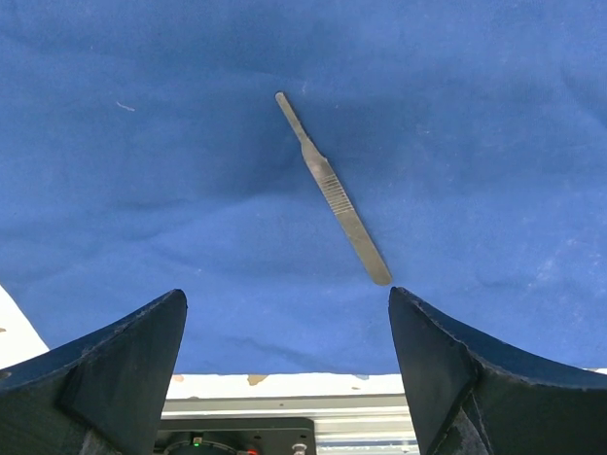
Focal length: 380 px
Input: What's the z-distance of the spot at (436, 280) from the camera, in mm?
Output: 216
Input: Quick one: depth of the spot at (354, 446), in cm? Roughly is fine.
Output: 35
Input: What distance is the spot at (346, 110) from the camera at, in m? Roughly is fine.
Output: 0.16
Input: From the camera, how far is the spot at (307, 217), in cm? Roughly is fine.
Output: 19
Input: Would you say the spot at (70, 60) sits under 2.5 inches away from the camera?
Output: no
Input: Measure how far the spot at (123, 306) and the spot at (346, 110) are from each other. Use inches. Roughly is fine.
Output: 7
